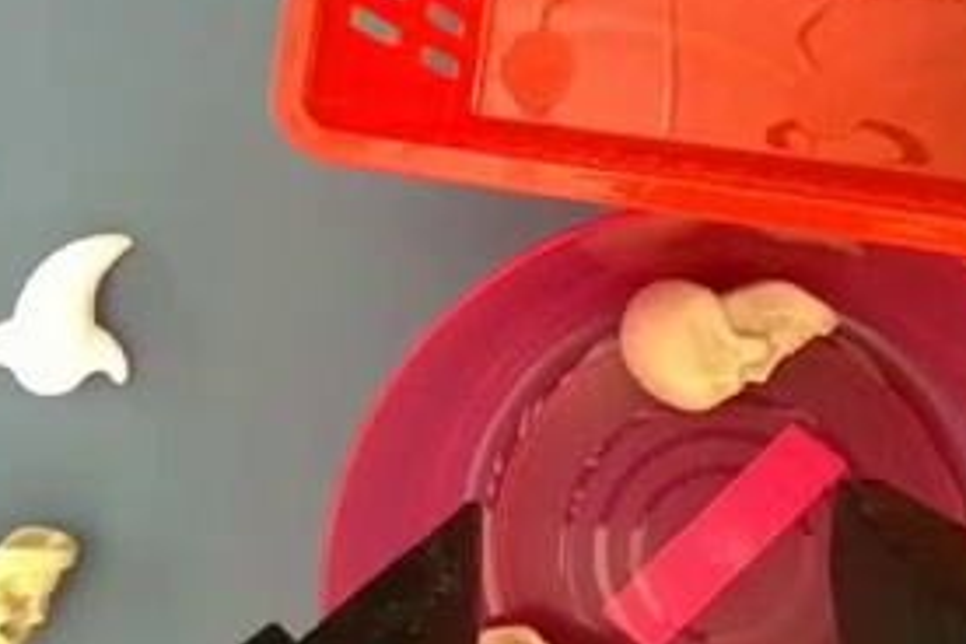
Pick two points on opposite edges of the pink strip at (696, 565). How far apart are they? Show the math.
Actual size ≈ 4.8 cm
Edge pixels: (627, 633), (823, 443)
Size in the image = √((823 − 627)² + (633 − 443)²) = 273 px
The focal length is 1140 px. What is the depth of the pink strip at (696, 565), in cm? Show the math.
Depth = focal length × actual size ÷ size in the image = 1140 × 4.8 ÷ 273 = 20.0 cm
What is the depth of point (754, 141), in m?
0.19
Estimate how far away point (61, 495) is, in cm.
21.7
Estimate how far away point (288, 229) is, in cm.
20.8
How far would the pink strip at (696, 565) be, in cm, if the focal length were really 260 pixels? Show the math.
Depth = focal length × actual size ÷ size in the image = 260 × 4.8 ÷ 273 = 4.6 cm
